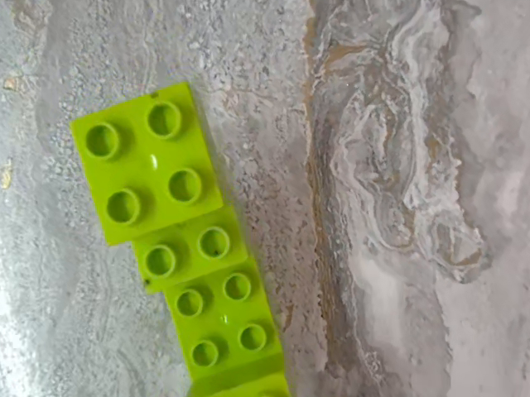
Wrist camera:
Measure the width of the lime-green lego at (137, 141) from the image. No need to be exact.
3 centimetres
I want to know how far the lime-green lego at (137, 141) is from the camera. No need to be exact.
14 centimetres
